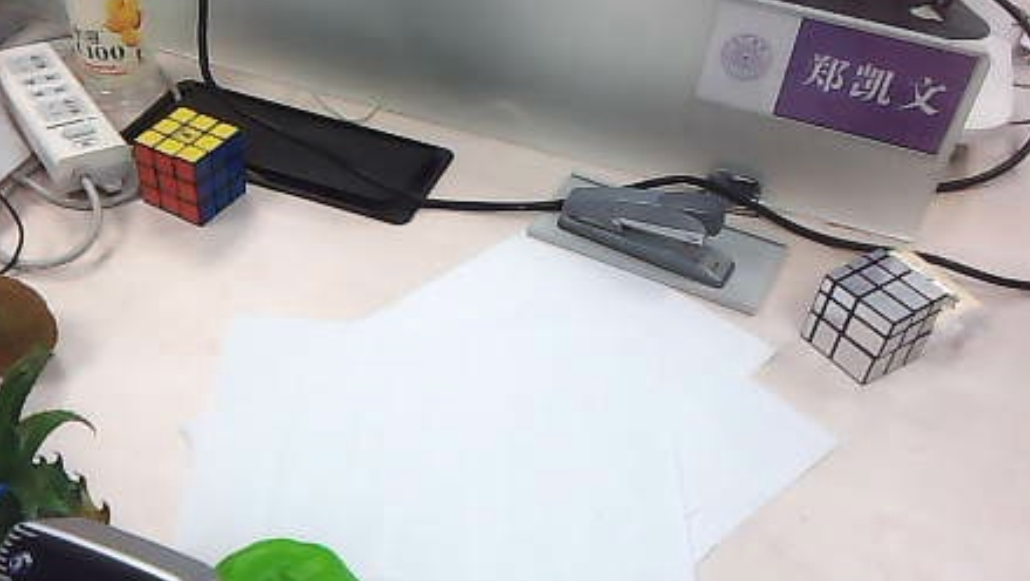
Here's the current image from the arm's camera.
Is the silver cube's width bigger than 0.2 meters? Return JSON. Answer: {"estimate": false}
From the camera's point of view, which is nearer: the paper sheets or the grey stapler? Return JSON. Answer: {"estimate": "paper sheets"}
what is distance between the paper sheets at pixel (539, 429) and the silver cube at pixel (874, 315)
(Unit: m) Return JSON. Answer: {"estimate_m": 0.233}
